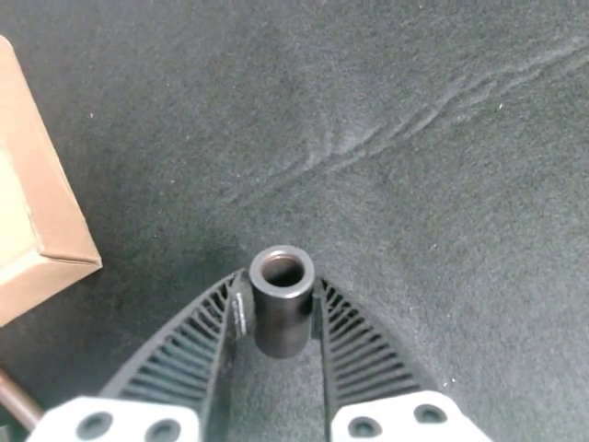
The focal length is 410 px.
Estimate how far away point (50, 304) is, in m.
0.205
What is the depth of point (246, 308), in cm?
12.4
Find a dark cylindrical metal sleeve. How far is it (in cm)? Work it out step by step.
Pixel: (282, 269)
Opposite edges: (255, 302), (311, 302)
Size in the image = 311 - 255 = 56 px
True size ~ 1.7 cm
Distance = focal length * true size / size in the image = 410 * 1.7 / 56 = 12.4 cm
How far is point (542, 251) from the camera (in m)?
0.179
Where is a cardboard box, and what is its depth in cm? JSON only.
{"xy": [48, 249], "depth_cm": 17.0}
